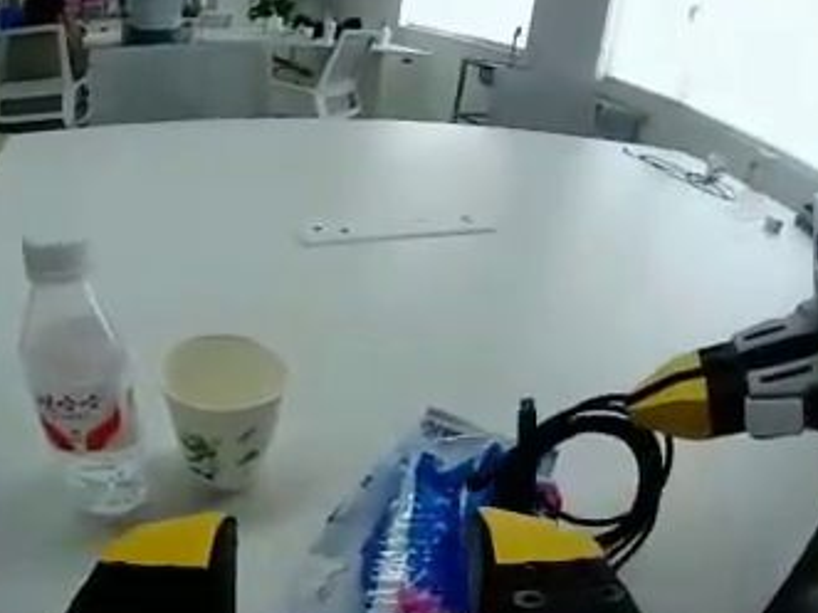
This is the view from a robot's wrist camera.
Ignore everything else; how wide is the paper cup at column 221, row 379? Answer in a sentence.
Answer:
The estimated width of the paper cup at column 221, row 379 is 5.7 centimetres.
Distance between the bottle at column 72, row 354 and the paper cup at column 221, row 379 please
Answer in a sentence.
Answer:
The direct distance between the bottle at column 72, row 354 and the paper cup at column 221, row 379 works out to 10.8 centimetres.
